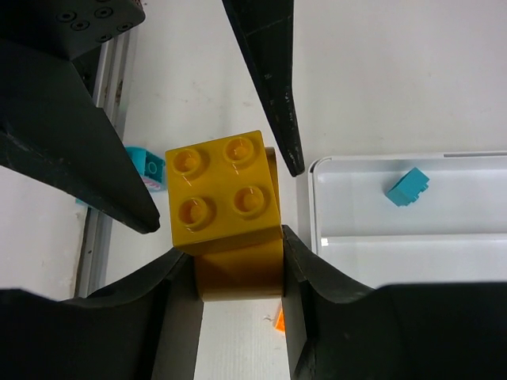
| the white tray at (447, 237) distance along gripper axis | 0.09 m. |
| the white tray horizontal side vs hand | Right. |
